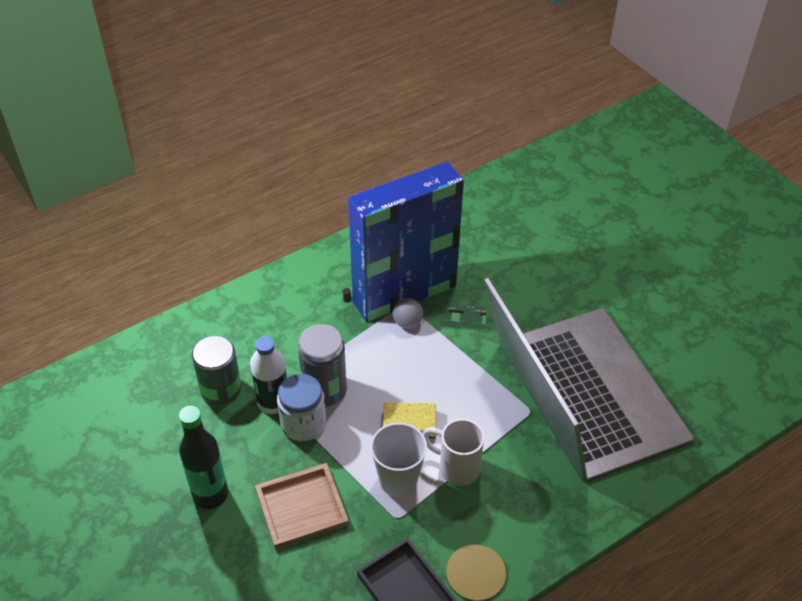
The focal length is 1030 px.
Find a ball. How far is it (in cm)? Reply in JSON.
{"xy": [408, 313], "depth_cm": 189.5}
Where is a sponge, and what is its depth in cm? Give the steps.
Position in the image: (411, 415)
Edge pixels: (383, 418), (435, 418)
Size in the image = 435 - 383 = 52 px
True size ≈ 8.9 cm
Distance = focal length × true size / size in the image = 1030 × 8.9 / 52 = 176.3 cm
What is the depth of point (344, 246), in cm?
207.8
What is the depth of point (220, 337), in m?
1.782
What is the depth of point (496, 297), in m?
1.726
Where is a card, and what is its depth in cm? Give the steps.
Position in the image: (463, 316)
Edge pixels: (441, 314), (485, 318)
Size in the image = √((485 - 441)² + (318 - 314)²) = 44 px
True size ≈ 8.4 cm
Distance = focal length × true size / size in the image = 1030 × 8.4 / 44 = 196.6 cm
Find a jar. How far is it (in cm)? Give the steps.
Position in the image: (302, 407)
Edge pixels: (298, 374), (304, 439)
Size in the image = √((304 - 298)² + (439 - 374)²) = 65 px
True size ≈ 11.5 cm
Distance = focal length × true size / size in the image = 1030 × 11.5 / 65 = 182.2 cm
